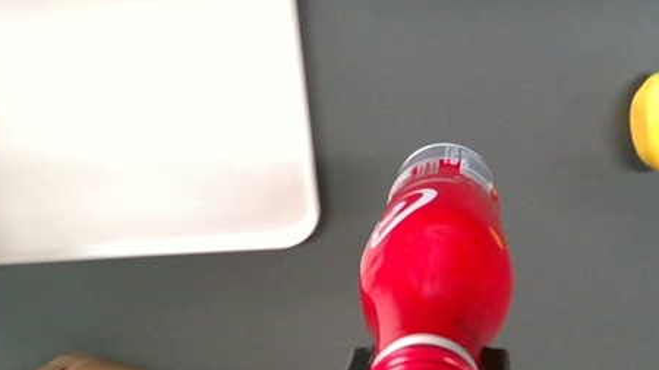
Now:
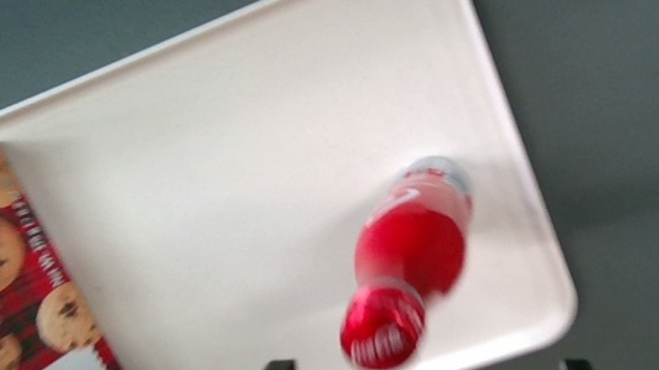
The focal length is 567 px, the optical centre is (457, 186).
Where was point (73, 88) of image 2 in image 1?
out of view
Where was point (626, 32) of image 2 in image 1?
[398, 41]
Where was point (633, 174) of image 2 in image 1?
[381, 143]
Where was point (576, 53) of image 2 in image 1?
[360, 45]
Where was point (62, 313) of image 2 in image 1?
out of view
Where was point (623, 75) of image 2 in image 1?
[390, 70]
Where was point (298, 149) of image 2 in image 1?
[136, 51]
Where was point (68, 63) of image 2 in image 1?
out of view
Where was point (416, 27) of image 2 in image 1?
out of view
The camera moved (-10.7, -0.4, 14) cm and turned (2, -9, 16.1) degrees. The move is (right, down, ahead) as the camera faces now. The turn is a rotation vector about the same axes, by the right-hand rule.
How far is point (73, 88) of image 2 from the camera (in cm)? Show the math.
Same point in image 1: out of view, so can't triangulate
Depth by eye ≈ 35.7 cm
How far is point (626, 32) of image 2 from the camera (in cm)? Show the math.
Same point in image 1: (398, 41)
Lens distortion: small
With the camera's turn undone = (398, 41) rotated by (-2, 9, -16.1) degrees = (452, 72)
Shift in x = 452 − 626 = -174 px
Pixels from centre = 452 − 457 = -5 px
Depth = (focal length × move right − pixels from centre × move ahead) ÷ shift = (567 × (-10.7) − (-5) × 14) ÷ (-174) = (-6066.9 − (-70)) ÷ (-174) = -5996.9 ÷ (-174) = 34.5 cm
